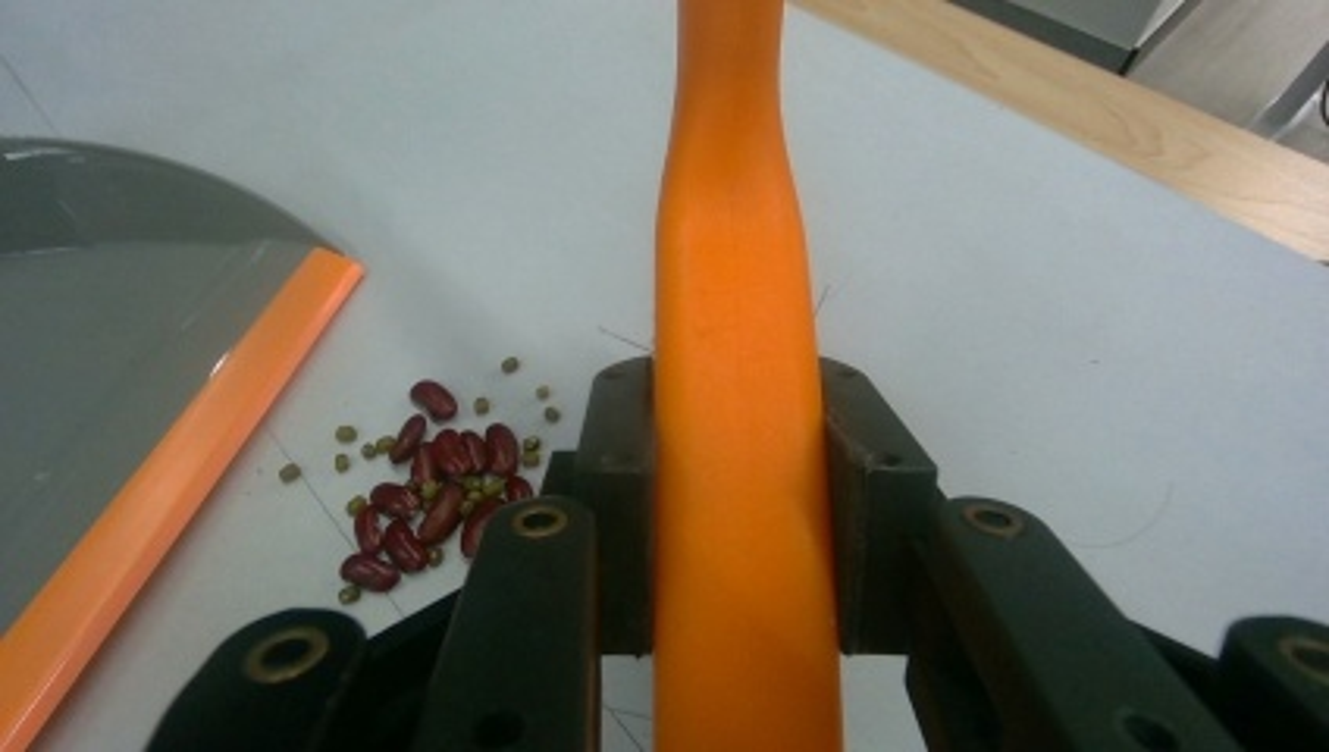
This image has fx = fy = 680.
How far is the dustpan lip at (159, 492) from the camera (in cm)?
19.0
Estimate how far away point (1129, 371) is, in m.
0.213
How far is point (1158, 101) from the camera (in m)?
0.331
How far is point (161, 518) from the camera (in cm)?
17.6
